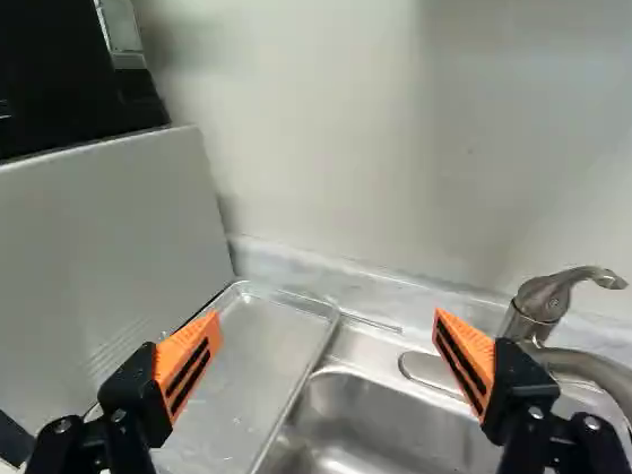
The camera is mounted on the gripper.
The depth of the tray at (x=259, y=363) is 421 mm.
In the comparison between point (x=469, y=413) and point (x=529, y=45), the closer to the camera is point (x=529, y=45).
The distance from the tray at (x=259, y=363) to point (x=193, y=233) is 237 mm.
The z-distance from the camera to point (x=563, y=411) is 327 mm.
